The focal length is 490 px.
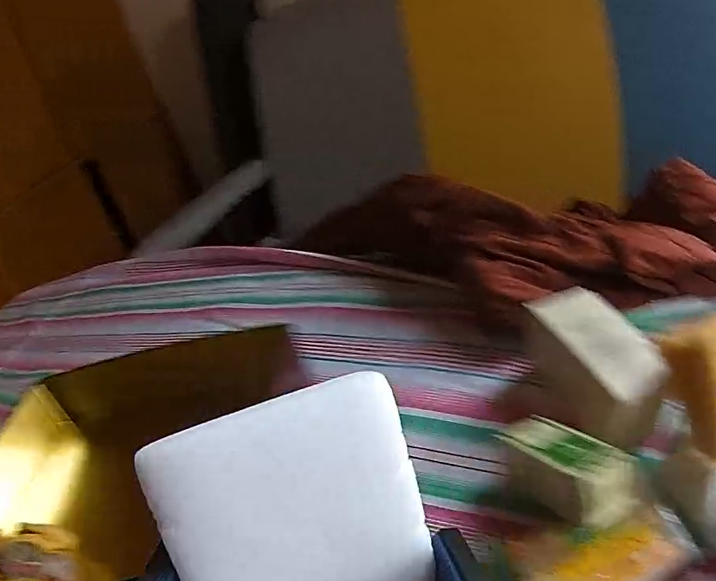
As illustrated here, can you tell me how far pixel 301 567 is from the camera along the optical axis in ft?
0.297

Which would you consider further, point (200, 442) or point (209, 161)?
point (209, 161)

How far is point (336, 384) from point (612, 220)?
60.0 centimetres

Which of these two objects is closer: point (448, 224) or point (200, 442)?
point (200, 442)

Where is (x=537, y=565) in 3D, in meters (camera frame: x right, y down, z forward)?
(0.088, 0.123, 0.191)

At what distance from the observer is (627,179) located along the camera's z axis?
79.0 cm

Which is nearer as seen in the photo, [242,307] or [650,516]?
[650,516]

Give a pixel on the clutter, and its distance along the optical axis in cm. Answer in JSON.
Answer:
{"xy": [642, 471], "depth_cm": 21.7}

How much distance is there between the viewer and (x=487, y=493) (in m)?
0.251

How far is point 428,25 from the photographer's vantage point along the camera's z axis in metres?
0.843

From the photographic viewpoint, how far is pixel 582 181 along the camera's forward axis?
0.831 m

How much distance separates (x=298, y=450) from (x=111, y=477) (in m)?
0.313

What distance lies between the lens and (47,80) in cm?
103.9

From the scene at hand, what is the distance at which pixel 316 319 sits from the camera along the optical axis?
43.9 cm

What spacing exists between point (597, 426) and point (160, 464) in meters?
0.246

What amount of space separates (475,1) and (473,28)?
0.058 meters

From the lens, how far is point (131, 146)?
1324 mm

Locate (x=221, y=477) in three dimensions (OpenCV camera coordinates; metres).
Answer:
(-0.027, 0.037, 0.090)

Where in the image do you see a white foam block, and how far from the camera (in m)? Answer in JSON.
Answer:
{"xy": [299, 551], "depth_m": 0.091}
